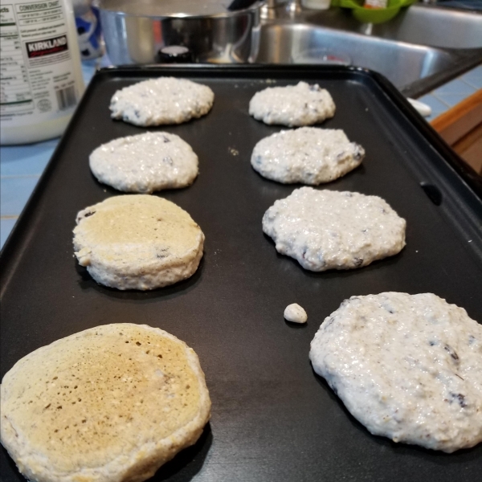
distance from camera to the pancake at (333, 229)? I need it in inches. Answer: 21.7 in or so.
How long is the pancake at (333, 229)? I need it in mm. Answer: close to 111 mm
